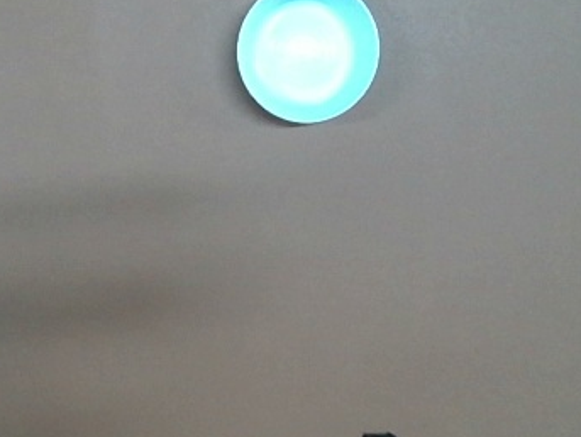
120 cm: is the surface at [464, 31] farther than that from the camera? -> nope
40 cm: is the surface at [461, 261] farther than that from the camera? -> yep
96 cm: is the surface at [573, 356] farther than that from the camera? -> nope
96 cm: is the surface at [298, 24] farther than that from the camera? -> nope
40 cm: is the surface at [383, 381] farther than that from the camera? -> yep
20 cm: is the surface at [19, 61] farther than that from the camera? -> yep
